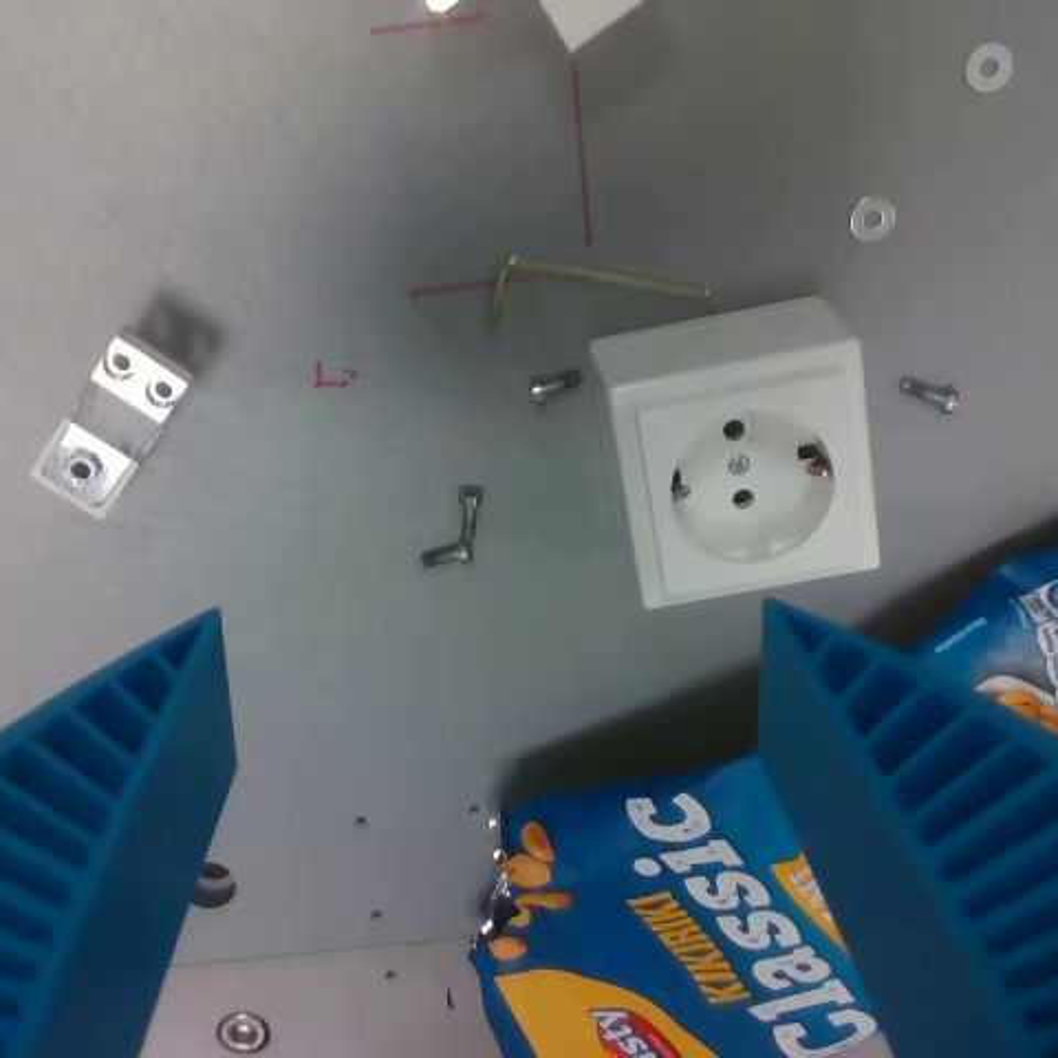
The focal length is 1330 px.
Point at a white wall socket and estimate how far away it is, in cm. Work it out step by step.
Location: (732, 413)
Edge pixels: (719, 316), (769, 585)
Apparent size = √((769 - 719)² + (585 - 316)²) = 274 px
Physical size ≈ 7.8 cm
Depth = focal length × physical size / apparent size = 1330 × 7.8 / 274 = 37.9 cm
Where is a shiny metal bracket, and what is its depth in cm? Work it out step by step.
Location: (135, 386)
Edge pixels: (79, 404), (150, 448)
Apparent size = √((150 - 79)² + (448 - 404)²) = 84 px
Physical size ≈ 2.2 cm
Depth = focal length × physical size / apparent size = 1330 × 2.2 / 84 = 34.8 cm
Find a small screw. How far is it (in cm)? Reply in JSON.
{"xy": [940, 395], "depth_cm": 40.2}
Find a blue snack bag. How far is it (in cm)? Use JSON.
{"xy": [668, 935], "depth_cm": 43.1}
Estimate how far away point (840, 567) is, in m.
0.366
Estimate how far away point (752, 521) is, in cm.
36.9
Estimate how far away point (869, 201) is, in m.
0.379
